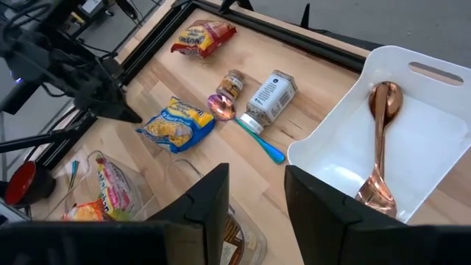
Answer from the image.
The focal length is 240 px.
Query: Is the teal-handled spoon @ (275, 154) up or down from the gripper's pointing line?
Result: down
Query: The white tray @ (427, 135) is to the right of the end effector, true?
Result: yes
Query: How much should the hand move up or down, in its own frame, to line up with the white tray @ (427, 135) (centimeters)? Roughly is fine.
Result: 5 down
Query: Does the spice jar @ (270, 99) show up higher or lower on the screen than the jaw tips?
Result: higher
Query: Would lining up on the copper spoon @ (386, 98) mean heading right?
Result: yes
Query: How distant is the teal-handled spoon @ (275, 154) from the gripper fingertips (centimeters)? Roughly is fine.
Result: 28
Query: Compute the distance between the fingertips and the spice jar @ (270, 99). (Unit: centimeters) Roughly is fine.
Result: 29
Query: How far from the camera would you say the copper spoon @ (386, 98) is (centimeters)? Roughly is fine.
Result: 33
